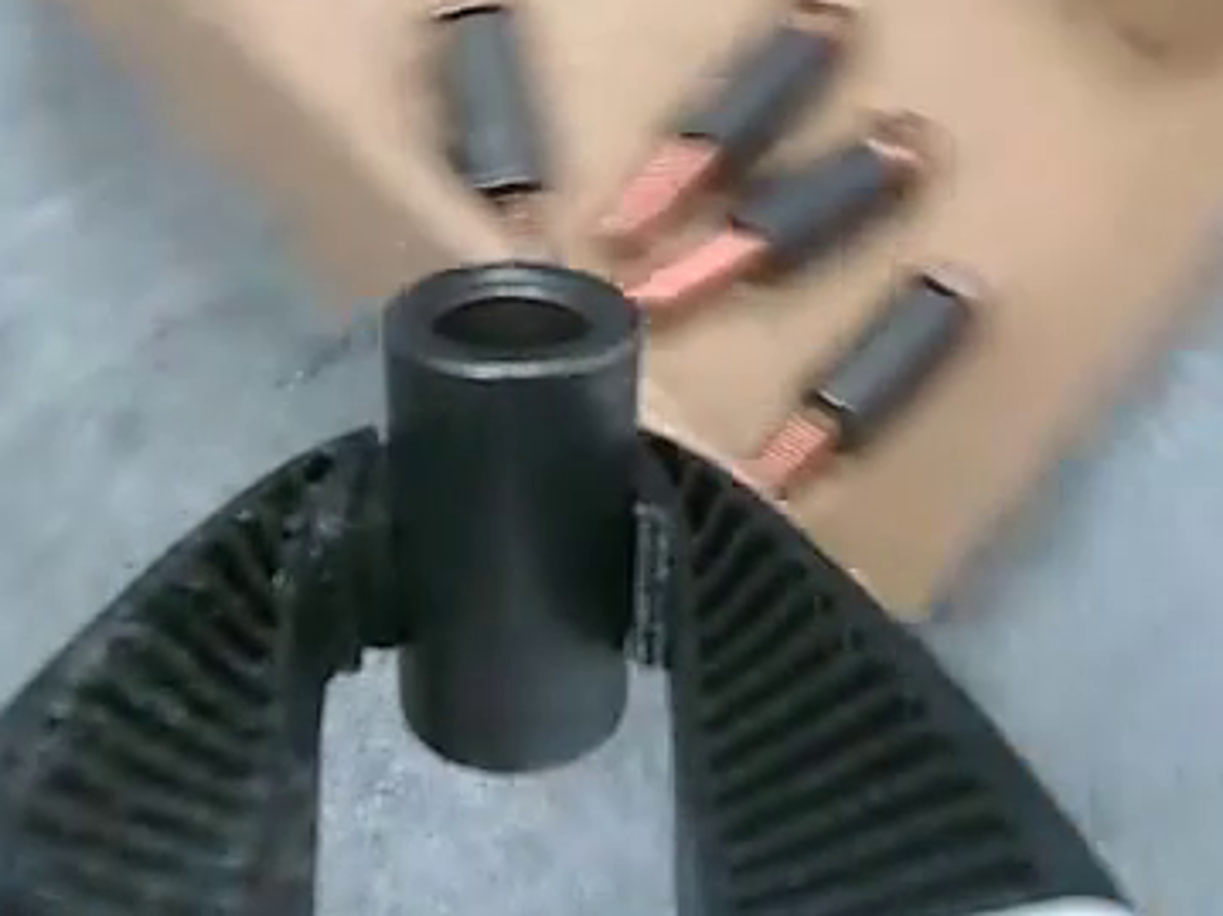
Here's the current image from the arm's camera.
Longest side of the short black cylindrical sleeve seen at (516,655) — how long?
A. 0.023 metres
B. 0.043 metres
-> B. 0.043 metres
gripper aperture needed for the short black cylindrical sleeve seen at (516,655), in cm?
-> 2.1 centimetres
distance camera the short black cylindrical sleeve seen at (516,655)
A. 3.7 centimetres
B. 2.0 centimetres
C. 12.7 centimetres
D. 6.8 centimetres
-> C. 12.7 centimetres
